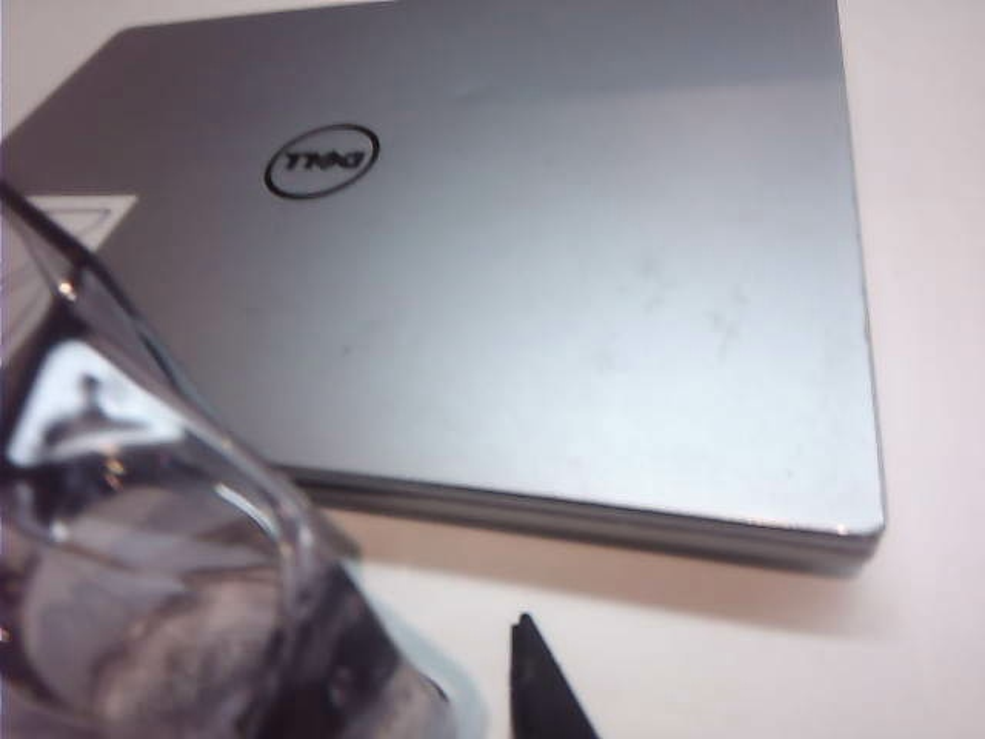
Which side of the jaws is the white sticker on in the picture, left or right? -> left
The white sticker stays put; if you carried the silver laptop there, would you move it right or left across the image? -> left
